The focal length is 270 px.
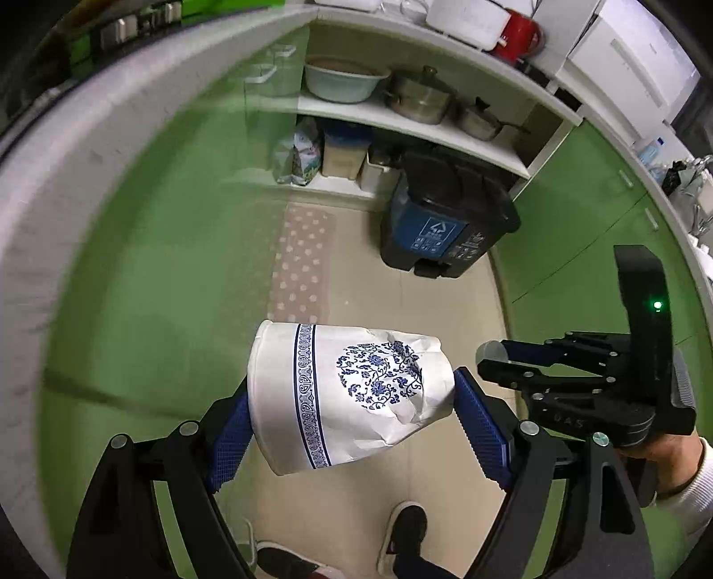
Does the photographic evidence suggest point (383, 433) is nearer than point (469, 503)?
Yes

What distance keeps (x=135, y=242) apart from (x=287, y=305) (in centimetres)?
76.1

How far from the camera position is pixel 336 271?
3.132 ft

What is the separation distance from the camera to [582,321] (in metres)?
0.62

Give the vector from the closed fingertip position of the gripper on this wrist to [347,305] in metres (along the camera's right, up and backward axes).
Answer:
(-0.036, 0.020, -0.776)

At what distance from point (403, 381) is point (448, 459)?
833 mm

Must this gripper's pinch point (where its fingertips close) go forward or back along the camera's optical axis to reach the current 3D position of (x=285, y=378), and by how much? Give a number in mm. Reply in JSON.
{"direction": "back", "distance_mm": 32}

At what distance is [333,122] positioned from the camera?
0.86 metres

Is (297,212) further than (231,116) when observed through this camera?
Yes

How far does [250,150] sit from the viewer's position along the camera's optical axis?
313 millimetres

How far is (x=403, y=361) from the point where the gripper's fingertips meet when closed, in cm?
2.8

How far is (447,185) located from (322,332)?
0.75m

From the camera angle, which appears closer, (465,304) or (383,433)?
(383,433)

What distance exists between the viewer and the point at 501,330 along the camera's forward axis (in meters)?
1.00

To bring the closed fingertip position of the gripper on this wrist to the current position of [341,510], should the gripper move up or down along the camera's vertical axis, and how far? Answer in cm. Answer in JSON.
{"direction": "down", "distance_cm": 56.0}

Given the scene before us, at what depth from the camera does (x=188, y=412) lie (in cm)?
20.8

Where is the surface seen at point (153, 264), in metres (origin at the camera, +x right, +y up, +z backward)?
(-0.127, 0.022, -0.133)

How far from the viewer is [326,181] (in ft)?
3.38

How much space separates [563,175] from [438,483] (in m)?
1.11

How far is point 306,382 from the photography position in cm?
10.0

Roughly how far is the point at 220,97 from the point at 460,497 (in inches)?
41.74

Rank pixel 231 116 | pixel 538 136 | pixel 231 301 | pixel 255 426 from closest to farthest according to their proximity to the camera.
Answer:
1. pixel 255 426
2. pixel 231 116
3. pixel 231 301
4. pixel 538 136

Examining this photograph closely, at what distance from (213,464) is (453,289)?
1.06 m

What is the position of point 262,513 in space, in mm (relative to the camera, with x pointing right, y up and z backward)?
(-268, -590, -554)

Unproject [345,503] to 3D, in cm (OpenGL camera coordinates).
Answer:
(-3.8, -57.7, -62.0)

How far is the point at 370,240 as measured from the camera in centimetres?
105.1

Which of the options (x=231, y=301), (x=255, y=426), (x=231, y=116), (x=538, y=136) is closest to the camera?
(x=255, y=426)
